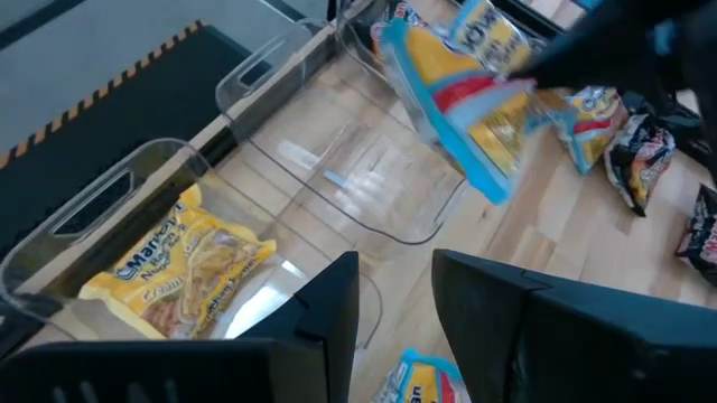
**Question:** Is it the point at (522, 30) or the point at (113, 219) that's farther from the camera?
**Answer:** point at (522, 30)

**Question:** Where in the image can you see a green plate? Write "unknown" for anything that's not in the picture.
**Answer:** unknown

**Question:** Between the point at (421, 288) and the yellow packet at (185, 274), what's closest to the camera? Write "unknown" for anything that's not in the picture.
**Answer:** yellow packet at (185, 274)

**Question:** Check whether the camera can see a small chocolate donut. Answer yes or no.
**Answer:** no

